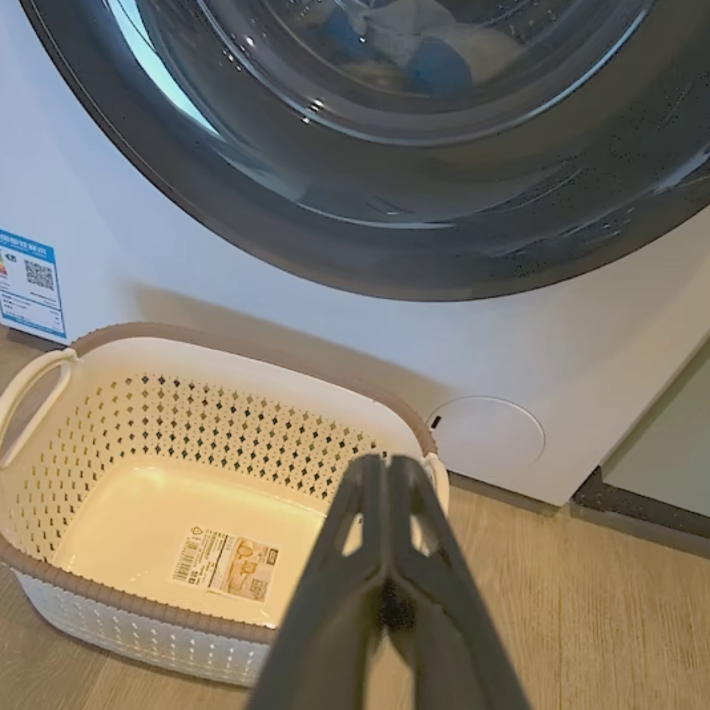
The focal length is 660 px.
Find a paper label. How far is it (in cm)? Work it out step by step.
Position in the image: (224, 563)
Endpoints: (180, 552), (273, 575)
Size in the image = sqrt((273 - 180)**2 + (575 - 552)**2) = 96 px
Actual size ~ 8.1 cm
Distance = focal length * actual size / size in the image = 660 * 8.1 / 96 = 55.7 cm
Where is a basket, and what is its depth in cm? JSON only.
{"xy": [158, 485], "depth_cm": 59.5}
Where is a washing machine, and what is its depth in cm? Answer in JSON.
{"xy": [431, 150], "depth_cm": 42.2}
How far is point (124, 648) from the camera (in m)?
0.460
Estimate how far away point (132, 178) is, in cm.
49.8
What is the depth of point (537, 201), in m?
0.409
